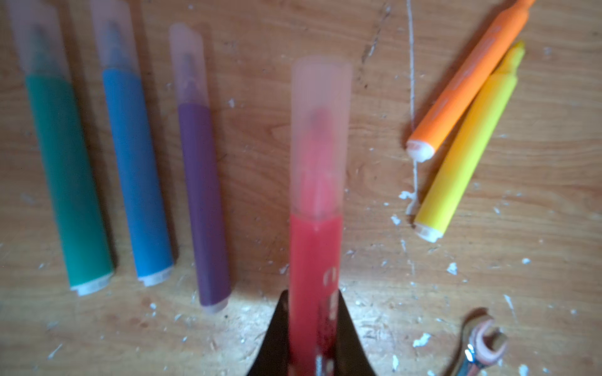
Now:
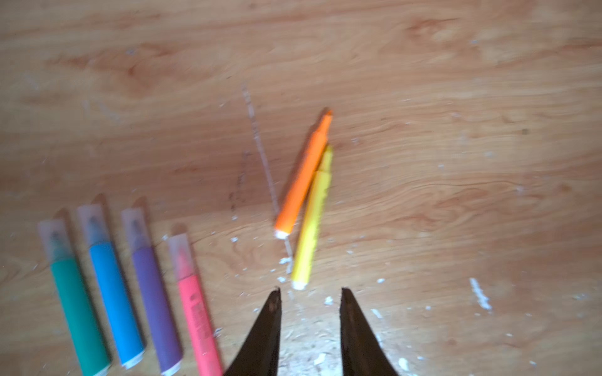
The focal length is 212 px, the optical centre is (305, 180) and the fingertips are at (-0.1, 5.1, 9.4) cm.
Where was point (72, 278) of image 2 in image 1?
[65, 118]
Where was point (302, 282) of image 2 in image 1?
[438, 231]
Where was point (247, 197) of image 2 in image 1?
[372, 82]
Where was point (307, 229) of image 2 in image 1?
[461, 157]
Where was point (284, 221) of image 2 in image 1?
[430, 135]
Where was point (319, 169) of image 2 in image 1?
[500, 72]
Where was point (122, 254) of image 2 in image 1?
[155, 108]
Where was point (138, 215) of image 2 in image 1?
[196, 47]
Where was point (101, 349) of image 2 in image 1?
[102, 243]
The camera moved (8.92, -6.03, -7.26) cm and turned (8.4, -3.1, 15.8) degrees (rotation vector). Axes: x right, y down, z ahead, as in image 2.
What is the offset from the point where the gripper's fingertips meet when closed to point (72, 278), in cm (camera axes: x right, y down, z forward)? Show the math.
Match in image 1: (65, 118)
Lens distortion: small, but non-square pixels can throw off triangulation
Depth by eye ≈ 18.2 cm
Right of the camera ≈ -20.1 cm
Down from the camera ≈ 7.9 cm
Offset = (right, down, depth) - fingertips = (-20.1, 7.9, 18.2) - (-0.1, 5.1, 9.4) = (-20.0, 2.8, 8.8) cm
Is that point where the fingertips would close? no
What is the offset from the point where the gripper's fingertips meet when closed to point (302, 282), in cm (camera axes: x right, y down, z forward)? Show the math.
Match in image 1: (438, 231)
Lens distortion: small
Corrected for the turn = (438, 231) rotated by (-8.4, 3.1, -15.8) degrees = (474, 224)
Disparity in x = 474 - 302 = 172 px
Pixels from centre = 474 - 305 = 169 px
Depth = (focal length * move right - pixels from centre * move ahead) / disparity = (212 * 8.92 - 169 * (-7.26)) / 172 = (1891.04 - (-1226.94)) / 172 = 3117.98 / 172 = 18.1 cm
Right of the camera ≈ -0.3 cm
Down from the camera ≈ 8.1 cm
Offset = (right, down, depth) - fingertips = (-0.3, 8.1, 18.1) - (-0.1, 5.1, 9.4) = (-0.2, 3.0, 8.7) cm
Is that point where the fingertips would close? no
